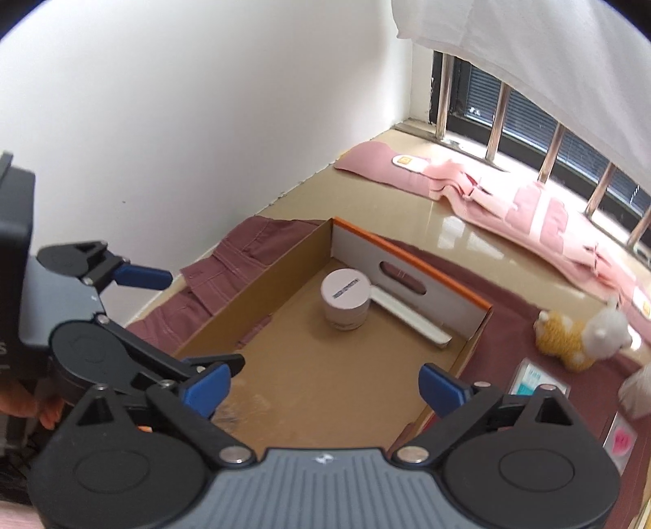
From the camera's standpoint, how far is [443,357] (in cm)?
33.1

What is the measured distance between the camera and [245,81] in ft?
1.098

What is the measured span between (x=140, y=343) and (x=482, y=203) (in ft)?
1.760

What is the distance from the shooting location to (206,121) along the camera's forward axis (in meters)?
0.332

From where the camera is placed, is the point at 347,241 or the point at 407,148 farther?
the point at 407,148

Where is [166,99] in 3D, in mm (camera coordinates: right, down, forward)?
(-189, -233, 268)

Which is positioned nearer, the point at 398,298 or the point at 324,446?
the point at 324,446

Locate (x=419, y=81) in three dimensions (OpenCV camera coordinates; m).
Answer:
(0.240, -0.545, 0.606)

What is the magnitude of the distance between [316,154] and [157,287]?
426 mm

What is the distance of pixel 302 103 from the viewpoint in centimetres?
43.5

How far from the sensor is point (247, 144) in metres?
0.409

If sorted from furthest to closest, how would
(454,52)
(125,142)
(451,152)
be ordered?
(451,152)
(454,52)
(125,142)

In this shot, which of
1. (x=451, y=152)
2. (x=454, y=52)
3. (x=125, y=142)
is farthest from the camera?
(x=451, y=152)

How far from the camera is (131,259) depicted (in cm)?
35.6

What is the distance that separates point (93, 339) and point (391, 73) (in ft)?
2.404

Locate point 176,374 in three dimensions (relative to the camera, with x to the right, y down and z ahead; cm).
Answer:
(-7.5, 4.0, 13.6)

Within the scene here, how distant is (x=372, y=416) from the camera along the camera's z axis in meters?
0.300

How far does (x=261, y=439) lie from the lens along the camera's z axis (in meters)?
0.291

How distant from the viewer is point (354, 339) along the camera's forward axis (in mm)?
353

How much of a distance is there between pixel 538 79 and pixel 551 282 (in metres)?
0.348

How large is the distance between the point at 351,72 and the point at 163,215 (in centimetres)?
43.3

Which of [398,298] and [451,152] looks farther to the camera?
[451,152]
